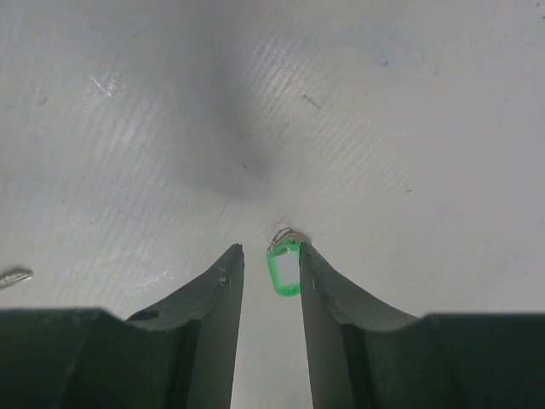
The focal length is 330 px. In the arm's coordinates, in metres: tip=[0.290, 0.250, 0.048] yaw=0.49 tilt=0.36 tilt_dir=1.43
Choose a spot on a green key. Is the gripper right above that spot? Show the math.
Green key: pixel (283, 271)
Going straight down, the gripper lands at: (256, 203)
Offset right in the image ≈ 0.016 m
Offset up in the image ≈ -0.055 m
Image right, in the arm's axes = (cos(yaw), sin(yaw)) = (cos(0.49), sin(0.49)) = (0.882, 0.471)
Image up, in the arm's axes = (-sin(yaw), cos(yaw)) = (-0.471, 0.882)
Move = offset right × image right + offset up × image up = 0.016 × (0.882, 0.471) + (-0.055) × (-0.471, 0.882) = (0.040, -0.041) m
Target = tip + move = (0.290, 0.250) + (0.040, -0.041) = (0.330, 0.209) m
Distance to move = √(0.040² + (-0.041)²) = 0.057 m
Lined up (within 0.02 m)? 0.057 ≥ 0.02, so no
